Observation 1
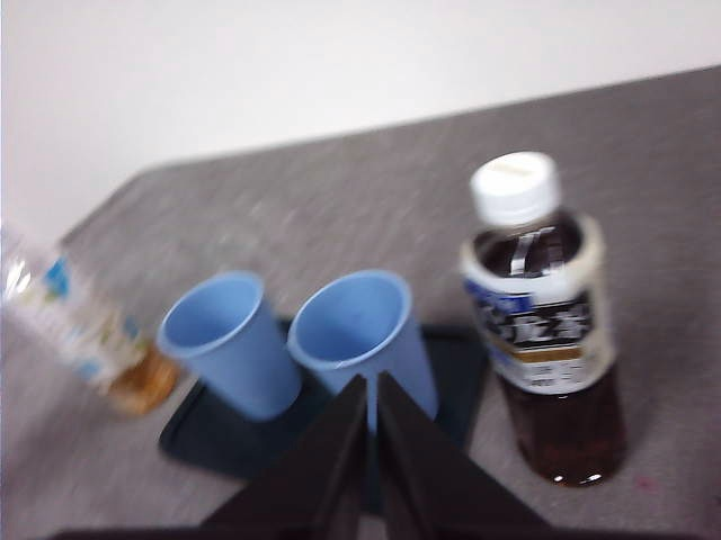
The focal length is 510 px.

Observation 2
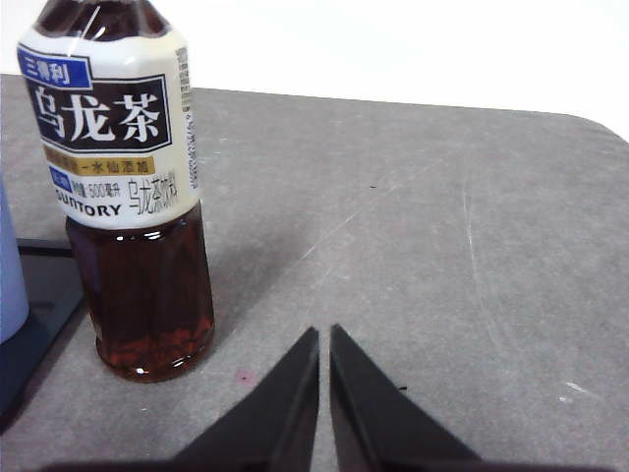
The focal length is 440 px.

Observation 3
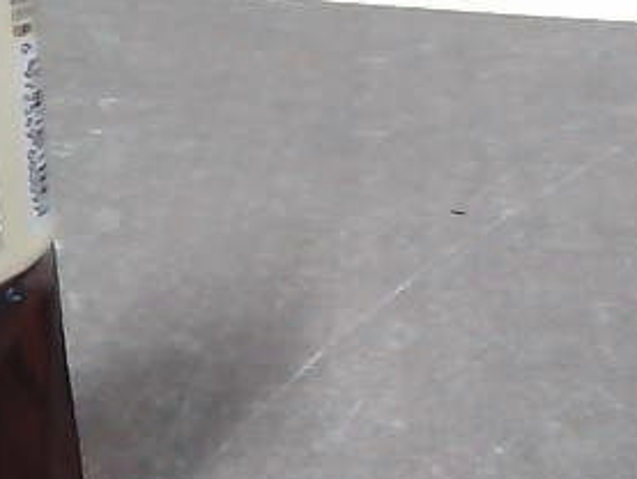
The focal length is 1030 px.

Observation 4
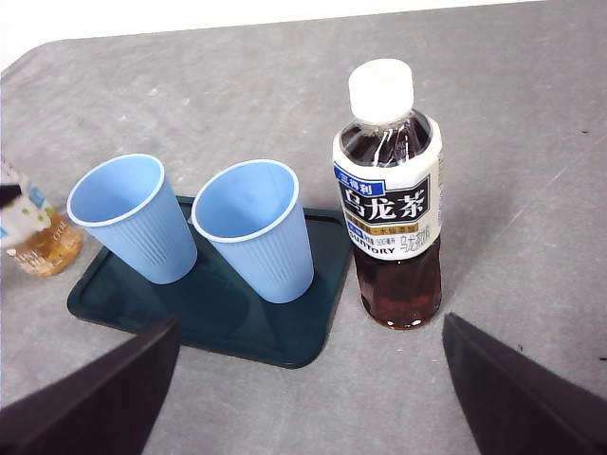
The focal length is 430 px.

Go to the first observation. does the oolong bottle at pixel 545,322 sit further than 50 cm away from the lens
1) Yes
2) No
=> 2
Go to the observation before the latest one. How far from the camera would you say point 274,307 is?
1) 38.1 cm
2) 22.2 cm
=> 1
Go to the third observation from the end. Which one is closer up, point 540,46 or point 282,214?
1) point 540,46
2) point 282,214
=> 2
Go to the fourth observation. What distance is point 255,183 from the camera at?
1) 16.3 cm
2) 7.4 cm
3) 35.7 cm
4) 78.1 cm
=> 3
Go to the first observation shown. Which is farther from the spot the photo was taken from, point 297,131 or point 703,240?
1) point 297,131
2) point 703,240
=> 1
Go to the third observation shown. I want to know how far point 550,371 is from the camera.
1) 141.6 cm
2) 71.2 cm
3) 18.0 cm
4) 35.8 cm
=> 4
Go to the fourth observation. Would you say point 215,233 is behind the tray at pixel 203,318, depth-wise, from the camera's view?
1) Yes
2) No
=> 2
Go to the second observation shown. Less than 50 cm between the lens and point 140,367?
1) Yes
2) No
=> 1
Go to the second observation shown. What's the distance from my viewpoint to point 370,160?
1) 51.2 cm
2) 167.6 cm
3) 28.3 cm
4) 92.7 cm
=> 1
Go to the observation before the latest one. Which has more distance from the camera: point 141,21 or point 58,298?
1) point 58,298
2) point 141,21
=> 2
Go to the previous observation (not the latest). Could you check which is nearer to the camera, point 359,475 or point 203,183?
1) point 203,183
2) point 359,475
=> 2
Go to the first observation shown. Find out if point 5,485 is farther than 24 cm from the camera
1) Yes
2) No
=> 1
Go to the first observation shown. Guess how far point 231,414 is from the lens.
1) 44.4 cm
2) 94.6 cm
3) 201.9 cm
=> 1
